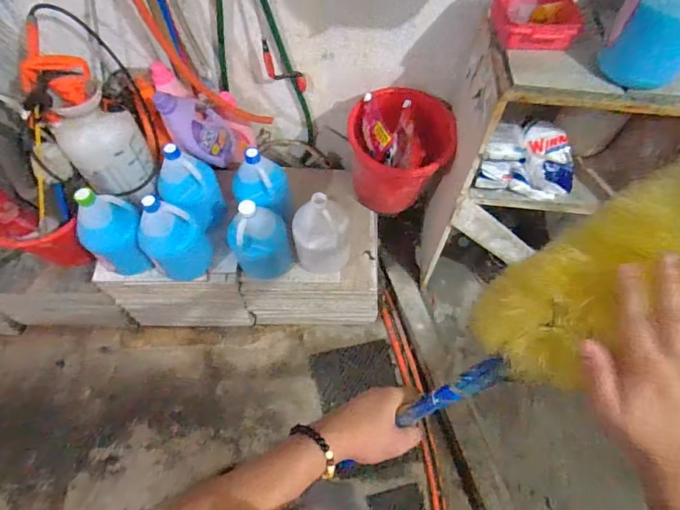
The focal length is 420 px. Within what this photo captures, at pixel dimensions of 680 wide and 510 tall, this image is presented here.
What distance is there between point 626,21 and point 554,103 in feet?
0.552

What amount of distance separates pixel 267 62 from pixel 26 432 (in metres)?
1.384

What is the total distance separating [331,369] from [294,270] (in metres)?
0.446

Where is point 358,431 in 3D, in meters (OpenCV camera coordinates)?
(0.020, 0.190, 0.452)

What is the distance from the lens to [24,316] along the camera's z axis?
58.54 inches

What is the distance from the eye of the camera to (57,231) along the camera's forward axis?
111.7 cm

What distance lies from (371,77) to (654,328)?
1039mm

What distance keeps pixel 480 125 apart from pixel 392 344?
2.783ft

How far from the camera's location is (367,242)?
1.289 m

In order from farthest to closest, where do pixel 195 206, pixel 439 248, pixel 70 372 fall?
pixel 70 372
pixel 439 248
pixel 195 206

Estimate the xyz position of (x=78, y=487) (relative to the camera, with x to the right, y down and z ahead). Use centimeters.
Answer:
(-81.5, 72.5, 130.4)

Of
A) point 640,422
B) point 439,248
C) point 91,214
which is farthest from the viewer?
point 439,248

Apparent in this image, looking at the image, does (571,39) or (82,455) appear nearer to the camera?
(571,39)

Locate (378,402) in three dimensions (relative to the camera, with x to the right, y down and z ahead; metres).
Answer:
(0.044, 0.166, 0.471)

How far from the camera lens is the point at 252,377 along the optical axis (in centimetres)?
146.8

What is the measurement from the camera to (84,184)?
105.9 cm

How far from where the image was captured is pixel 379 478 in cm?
131.2

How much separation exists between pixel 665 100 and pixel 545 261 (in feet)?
2.150

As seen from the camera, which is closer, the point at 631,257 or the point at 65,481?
the point at 631,257

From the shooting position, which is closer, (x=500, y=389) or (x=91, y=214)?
(x=91, y=214)

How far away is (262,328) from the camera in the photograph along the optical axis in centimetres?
153.9

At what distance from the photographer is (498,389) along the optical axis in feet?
4.424

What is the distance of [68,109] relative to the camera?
0.940 meters
